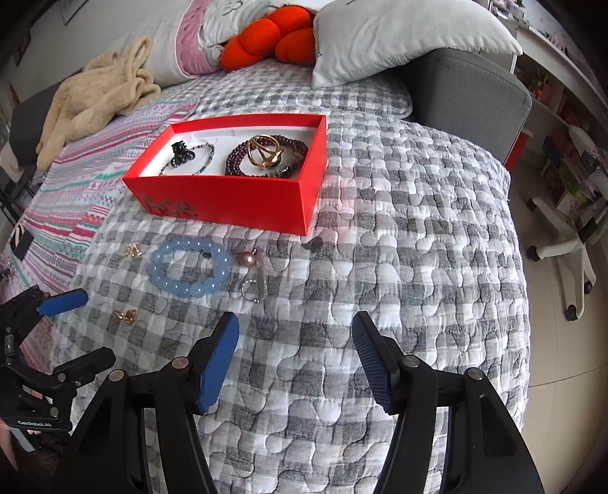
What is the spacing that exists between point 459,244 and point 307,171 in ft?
0.46

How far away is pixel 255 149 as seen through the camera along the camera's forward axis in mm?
191

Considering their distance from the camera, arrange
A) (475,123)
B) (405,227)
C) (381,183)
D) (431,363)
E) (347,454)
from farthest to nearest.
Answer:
1. (475,123)
2. (381,183)
3. (405,227)
4. (431,363)
5. (347,454)

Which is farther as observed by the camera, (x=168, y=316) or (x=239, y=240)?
(x=239, y=240)

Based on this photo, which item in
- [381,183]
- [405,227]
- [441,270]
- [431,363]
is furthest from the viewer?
[381,183]

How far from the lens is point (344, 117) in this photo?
275 millimetres

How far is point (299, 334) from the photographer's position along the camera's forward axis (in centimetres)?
14.4

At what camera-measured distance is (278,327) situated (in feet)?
0.48

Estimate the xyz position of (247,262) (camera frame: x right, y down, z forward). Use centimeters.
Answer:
(-3.7, 0.5, 17.2)

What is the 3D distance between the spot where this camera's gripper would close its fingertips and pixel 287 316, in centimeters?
2.3

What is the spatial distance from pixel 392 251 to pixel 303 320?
0.08 meters

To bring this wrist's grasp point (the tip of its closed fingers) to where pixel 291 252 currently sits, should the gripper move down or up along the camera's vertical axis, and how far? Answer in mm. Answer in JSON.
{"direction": "up", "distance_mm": 40}

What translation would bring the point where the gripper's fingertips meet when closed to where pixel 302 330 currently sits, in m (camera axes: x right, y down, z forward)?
(0.002, 0.011, 0.017)

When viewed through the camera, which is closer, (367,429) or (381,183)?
(367,429)

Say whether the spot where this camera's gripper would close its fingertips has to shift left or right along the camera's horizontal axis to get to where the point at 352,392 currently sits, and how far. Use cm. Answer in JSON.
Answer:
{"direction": "right", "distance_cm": 3.2}

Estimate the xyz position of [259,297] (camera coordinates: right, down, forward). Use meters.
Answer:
(-0.027, 0.029, 0.160)

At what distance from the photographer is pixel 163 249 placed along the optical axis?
187 millimetres

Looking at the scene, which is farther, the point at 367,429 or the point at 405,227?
the point at 405,227

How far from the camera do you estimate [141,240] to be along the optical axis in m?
0.20

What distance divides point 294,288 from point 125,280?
16.0 centimetres

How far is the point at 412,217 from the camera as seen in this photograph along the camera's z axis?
0.600ft

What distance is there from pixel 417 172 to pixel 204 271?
22.5cm

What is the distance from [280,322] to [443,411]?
0.422ft

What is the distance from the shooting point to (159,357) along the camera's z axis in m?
0.14

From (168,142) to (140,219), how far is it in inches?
3.65

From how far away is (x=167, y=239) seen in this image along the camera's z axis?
0.20 m

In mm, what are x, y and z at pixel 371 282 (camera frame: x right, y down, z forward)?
(52, 18, 157)
